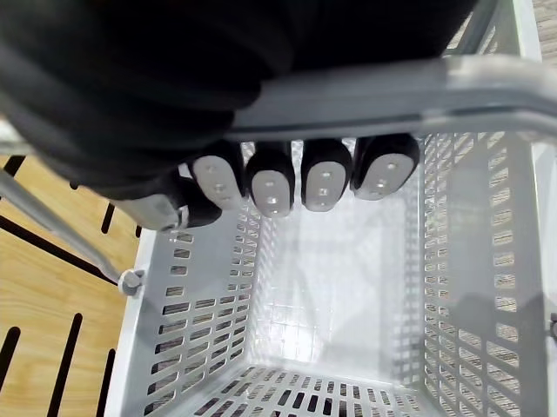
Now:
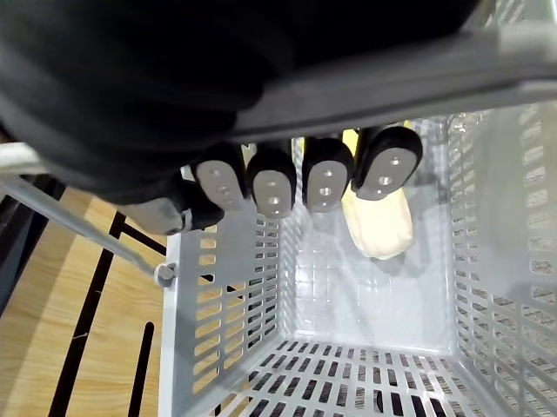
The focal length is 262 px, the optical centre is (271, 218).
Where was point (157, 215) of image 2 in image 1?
on the gripper
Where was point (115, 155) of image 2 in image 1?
on the gripper
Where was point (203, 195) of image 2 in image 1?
on the gripper
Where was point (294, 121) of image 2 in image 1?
on the gripper
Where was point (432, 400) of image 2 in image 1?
out of view
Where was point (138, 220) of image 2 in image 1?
on the gripper
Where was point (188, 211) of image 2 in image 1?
on the gripper
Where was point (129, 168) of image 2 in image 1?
on the gripper
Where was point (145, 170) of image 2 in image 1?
on the gripper
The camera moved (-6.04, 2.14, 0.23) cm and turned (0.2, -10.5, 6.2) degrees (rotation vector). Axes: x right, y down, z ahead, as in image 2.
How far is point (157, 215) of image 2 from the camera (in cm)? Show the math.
Same point in image 1: it moves with the camera, so can't triangulate
Depth by eye ≈ 8.8 cm
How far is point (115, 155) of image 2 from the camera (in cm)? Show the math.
Same point in image 1: it moves with the camera, so can't triangulate
Depth by eye ≈ 5.5 cm
